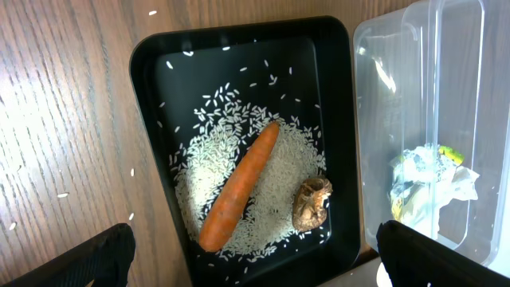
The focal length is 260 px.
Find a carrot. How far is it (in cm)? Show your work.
Position in the image: (224, 216)
Edge pixels: (206, 250), (272, 122)
Size in pixels = sqrt((272 - 206)**2 + (250 - 122)**2) = 144 px
Physical size ~ 13.3 cm
Depth = focal length * physical size / size in pixels = 260 * 13.3 / 144 = 24.0 cm
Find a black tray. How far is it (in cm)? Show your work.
Position in the image: (304, 44)
Edge pixels: (158, 167), (355, 147)
Size in pixels = sqrt((355 - 158)**2 + (167 - 147)**2) = 198 px
Physical size ~ 19.0 cm
Depth = focal length * physical size / size in pixels = 260 * 19.0 / 198 = 24.9 cm
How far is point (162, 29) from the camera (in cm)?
20.5
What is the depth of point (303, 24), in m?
0.228
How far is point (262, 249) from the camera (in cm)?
28.7
